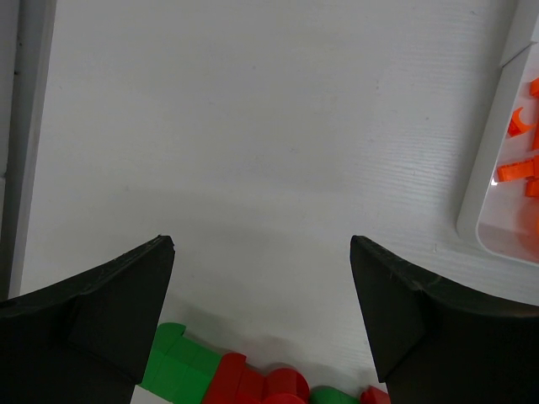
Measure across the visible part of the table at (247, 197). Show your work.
Physical size ≈ 38.3 cm
Edges: (32, 197), (461, 197)
Size in pixels = 461 - 32 = 429 px
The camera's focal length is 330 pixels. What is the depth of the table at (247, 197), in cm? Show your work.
Depth = focal length · physical size / size in pixels = 330 · 38.3 / 429 = 29.5 cm
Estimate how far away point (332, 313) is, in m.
0.265
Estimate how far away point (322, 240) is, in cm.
26.5
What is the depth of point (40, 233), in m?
0.317
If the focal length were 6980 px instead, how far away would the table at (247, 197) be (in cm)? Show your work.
Depth = focal length · physical size / size in pixels = 6980 · 38.3 / 429 = 623.2 cm
